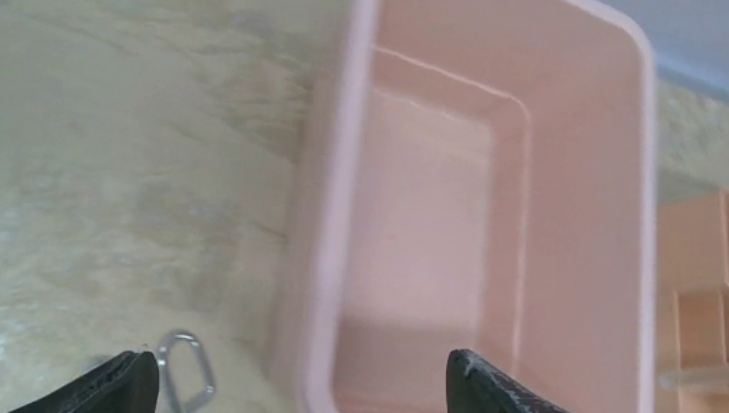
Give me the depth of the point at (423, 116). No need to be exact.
495mm, roughly.
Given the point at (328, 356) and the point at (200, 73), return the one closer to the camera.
It's the point at (328, 356).
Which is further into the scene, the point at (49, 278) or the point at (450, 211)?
The point at (450, 211) sits farther back.
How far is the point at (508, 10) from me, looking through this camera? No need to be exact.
Maybe 399mm.
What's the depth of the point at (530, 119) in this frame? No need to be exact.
Around 490mm.
